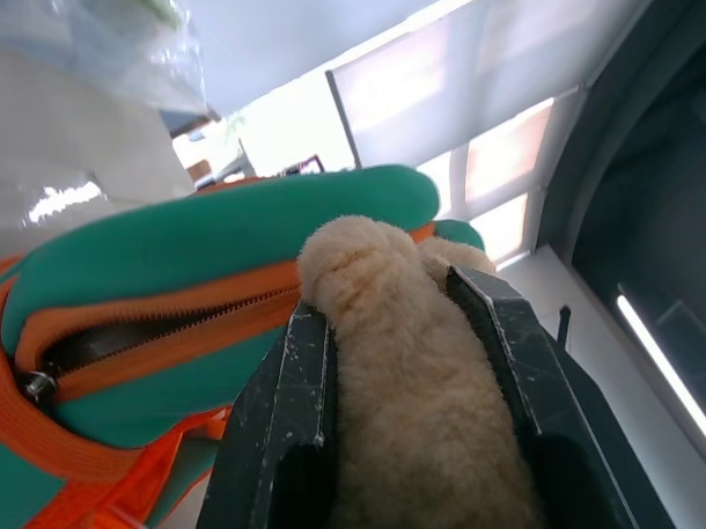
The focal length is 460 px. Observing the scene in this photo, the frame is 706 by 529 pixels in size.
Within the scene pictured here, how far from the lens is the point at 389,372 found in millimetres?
68

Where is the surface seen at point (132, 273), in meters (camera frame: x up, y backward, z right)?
(-0.002, -0.106, -0.051)

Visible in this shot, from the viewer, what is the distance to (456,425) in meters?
0.060

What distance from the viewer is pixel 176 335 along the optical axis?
0.340 ft

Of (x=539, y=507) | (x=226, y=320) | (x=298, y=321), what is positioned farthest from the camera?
(x=226, y=320)

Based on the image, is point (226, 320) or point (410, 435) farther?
point (226, 320)

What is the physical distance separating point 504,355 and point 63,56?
552mm

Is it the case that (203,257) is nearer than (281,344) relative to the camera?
No

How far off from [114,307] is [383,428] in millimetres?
73

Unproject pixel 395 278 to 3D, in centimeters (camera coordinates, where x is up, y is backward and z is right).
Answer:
(-0.2, -8.1, 0.8)

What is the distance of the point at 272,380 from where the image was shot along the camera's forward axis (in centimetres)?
6.5

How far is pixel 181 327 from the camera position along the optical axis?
0.104 meters

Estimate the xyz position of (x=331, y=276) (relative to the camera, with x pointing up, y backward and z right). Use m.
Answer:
(-0.002, -0.080, -0.004)

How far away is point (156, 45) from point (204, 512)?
25.10 inches

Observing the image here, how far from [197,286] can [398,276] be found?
0.164ft

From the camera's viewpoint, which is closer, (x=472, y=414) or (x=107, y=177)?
(x=472, y=414)

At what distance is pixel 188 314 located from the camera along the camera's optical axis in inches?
4.09

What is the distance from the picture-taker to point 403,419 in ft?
0.206

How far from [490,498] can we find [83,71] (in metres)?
0.598

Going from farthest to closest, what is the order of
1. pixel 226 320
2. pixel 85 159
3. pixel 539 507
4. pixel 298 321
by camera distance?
pixel 85 159, pixel 226 320, pixel 298 321, pixel 539 507

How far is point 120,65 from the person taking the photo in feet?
1.784

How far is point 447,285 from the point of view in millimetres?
90

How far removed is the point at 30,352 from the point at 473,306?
3.94 inches
